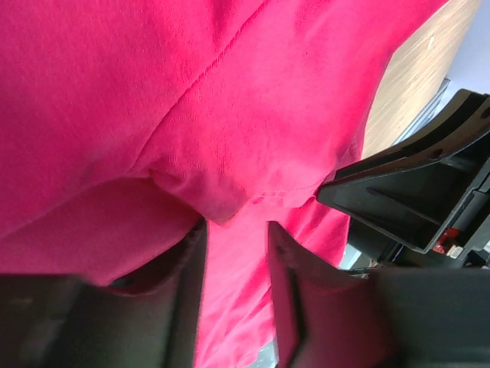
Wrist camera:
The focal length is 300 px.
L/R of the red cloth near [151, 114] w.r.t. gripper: left
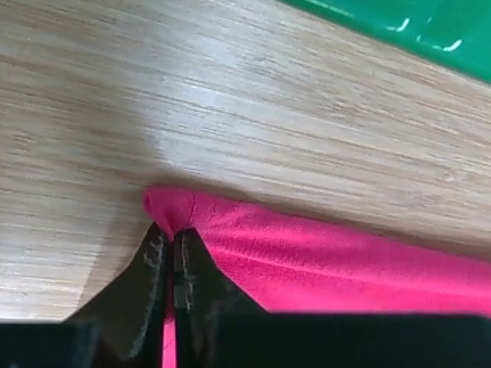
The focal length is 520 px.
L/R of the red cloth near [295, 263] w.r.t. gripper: right
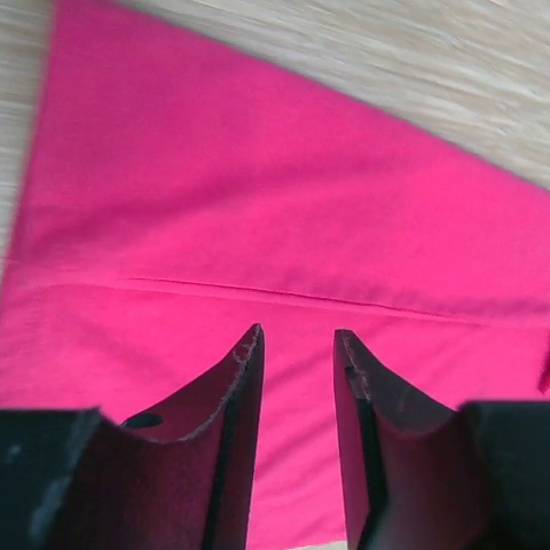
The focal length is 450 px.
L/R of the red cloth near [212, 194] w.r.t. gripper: left
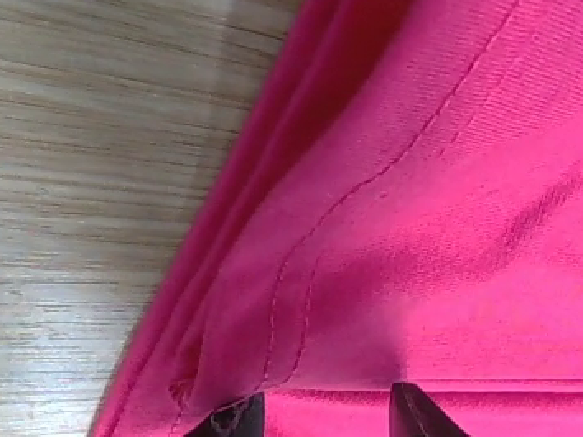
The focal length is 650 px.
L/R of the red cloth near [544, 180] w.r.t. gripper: right
